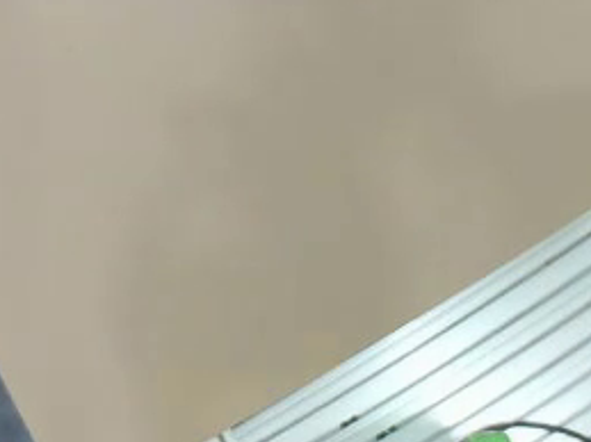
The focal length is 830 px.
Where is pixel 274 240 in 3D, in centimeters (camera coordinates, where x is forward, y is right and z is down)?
(74.1, -1.8, 1.7)

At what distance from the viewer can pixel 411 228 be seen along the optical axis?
723mm

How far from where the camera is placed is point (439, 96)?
2.406 ft

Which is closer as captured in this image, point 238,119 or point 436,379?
point 238,119

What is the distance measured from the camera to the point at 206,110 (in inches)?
30.20

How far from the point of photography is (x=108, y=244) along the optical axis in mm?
767

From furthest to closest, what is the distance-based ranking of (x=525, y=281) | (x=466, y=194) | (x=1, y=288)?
(x=525, y=281) > (x=1, y=288) > (x=466, y=194)

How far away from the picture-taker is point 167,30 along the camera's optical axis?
783 mm

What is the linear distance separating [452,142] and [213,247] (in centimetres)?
23.5

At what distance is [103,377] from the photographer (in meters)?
0.751

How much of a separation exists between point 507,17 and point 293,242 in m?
0.286

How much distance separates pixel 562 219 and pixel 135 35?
0.438m

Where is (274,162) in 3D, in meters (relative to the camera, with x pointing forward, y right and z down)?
(0.750, -0.018, -0.053)

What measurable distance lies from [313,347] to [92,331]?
0.210 meters

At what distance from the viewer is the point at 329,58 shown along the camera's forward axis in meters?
0.753

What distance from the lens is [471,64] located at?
2.402 feet

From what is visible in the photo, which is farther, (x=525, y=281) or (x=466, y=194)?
(x=525, y=281)

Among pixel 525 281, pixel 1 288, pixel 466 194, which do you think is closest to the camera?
pixel 466 194

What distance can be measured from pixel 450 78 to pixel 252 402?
0.340 metres

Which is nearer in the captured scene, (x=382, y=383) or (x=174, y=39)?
(x=174, y=39)

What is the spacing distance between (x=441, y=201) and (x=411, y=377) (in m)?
0.215

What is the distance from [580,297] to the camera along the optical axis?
2.702ft

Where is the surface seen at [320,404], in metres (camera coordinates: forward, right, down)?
(0.854, 0.028, 0.192)
